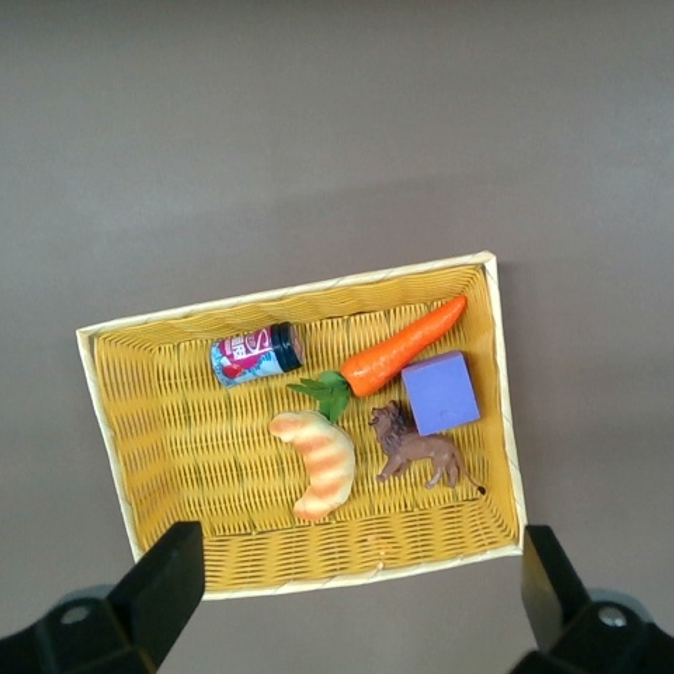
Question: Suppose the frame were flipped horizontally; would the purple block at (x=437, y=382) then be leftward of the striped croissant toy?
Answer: Yes

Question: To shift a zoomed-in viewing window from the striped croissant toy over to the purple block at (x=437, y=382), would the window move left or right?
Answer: Right

